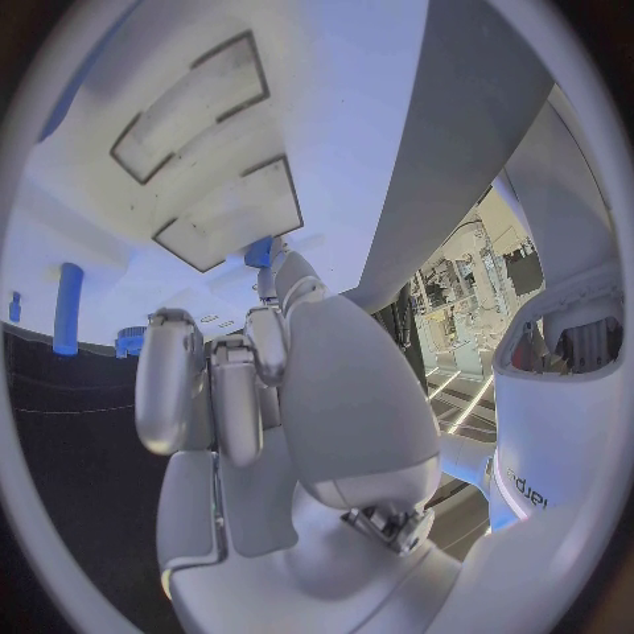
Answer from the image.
(1) In terms of distance to the camera, which is greater: pixel x=445, y=403 or pixel x=328, y=198? Reply in plain English.
Solution: Of pixel x=445, y=403 and pixel x=328, y=198, the camera is farther from pixel x=445, y=403.
(2) What's the depth to pixel x=390, y=140? Reply in plain English.
Solution: In this image, the depth of pixel x=390, y=140 is roughly 74 mm.
(3) Looking at this photo, what's the depth of pixel x=251, y=297? Reply in plain English.
Solution: By my estimate, pixel x=251, y=297 is 192 mm from the camera.
(4) Need depth of pixel x=316, y=246 from the camera. Reply in plain English.
Solution: The camera depth at pixel x=316, y=246 is 150 mm.
(5) Please report the distance between the lens and pixel x=382, y=149. Reply in plain English.
Solution: From where the picture was taken, pixel x=382, y=149 is about 79 mm away.
(6) Give me the depth of pixel x=287, y=226. Reply in plain English.
Solution: The depth of pixel x=287, y=226 is 91 mm.
(7) Now find how far pixel x=316, y=246 is from pixel x=382, y=149. Reply in plain English.
Solution: The distance separating pixel x=382, y=149 and pixel x=316, y=246 is roughly 84 mm.
